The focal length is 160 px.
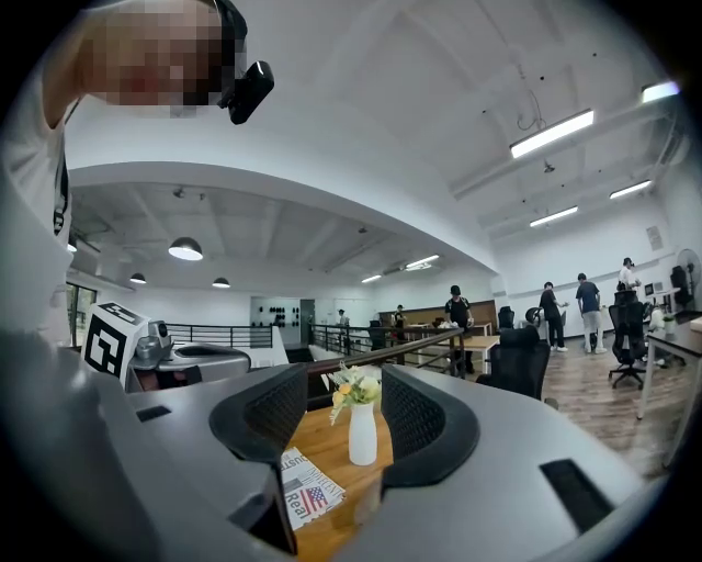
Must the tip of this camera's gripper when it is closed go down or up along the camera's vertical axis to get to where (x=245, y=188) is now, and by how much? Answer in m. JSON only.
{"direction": "up", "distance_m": 0.710}

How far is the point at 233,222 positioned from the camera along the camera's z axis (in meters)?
3.50

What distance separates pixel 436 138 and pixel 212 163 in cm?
276.2

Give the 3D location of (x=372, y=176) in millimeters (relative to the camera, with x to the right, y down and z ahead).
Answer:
(227, -1032, 1476)

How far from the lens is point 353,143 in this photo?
1.46m

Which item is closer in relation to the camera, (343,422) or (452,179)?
(343,422)

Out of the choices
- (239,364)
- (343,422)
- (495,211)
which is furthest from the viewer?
(495,211)

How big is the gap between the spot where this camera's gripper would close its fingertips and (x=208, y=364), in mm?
145

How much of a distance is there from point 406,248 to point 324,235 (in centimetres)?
264.6

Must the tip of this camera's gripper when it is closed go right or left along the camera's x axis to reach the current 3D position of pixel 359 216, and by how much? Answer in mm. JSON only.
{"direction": "right", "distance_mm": 97}

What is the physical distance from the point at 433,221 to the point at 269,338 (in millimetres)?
6746

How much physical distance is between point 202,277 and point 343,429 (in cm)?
672.5

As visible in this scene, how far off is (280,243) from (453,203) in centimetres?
457.7

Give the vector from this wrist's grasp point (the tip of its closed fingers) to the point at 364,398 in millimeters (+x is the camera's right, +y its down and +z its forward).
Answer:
(54, 307, 337)

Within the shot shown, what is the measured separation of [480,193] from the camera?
268.0 cm

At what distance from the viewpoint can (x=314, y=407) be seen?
84.9 cm

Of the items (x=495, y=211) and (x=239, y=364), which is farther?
(x=495, y=211)

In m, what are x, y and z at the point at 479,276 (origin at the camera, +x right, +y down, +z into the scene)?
(3.952, -0.140, 4.283)

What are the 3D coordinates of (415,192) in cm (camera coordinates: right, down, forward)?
(82.6, -110.7, 186.9)

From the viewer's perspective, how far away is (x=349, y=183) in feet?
4.18

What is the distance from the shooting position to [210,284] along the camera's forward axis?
4.90 metres

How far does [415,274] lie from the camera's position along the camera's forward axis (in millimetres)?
6134

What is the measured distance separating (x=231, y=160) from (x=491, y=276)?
5829 mm

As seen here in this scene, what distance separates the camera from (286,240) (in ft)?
15.31

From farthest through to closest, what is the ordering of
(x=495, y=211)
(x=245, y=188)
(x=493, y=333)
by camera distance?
(x=493, y=333)
(x=495, y=211)
(x=245, y=188)

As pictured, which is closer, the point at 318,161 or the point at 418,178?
the point at 318,161

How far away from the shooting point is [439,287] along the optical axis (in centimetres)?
535.9
